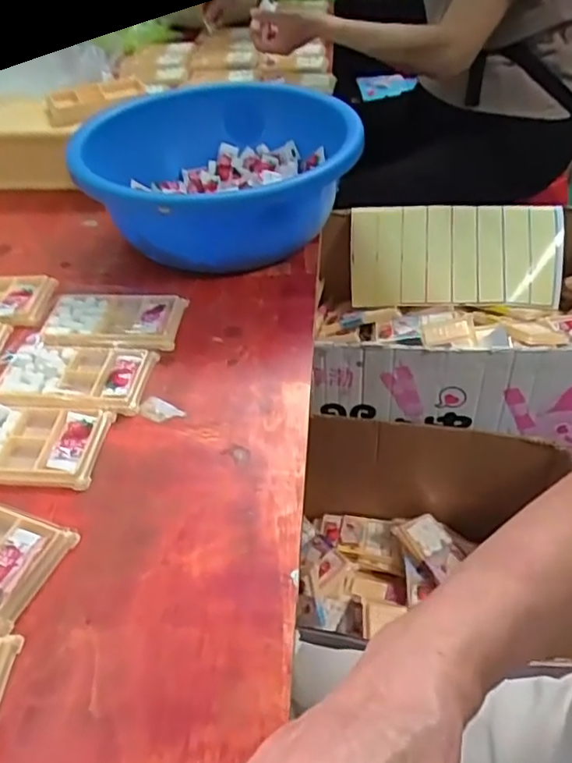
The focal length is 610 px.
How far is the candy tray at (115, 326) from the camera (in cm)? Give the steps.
Endpoints: (45, 320), (180, 323)
Real size ≈ 13.4 cm
Apparent size = √((180 - 45)² + (323 - 320)²) = 135 px
Distance from the camera = focal length × real size / apparent size = 610 × 13.4 / 135 = 60.5 cm
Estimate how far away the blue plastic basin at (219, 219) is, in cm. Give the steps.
Endpoints: (66, 154), (362, 154)
Real size ≈ 33.8 cm
Apparent size = 362 - 66 = 296 px
Distance from the camera = focal length × real size / apparent size = 610 × 33.8 / 296 = 69.7 cm
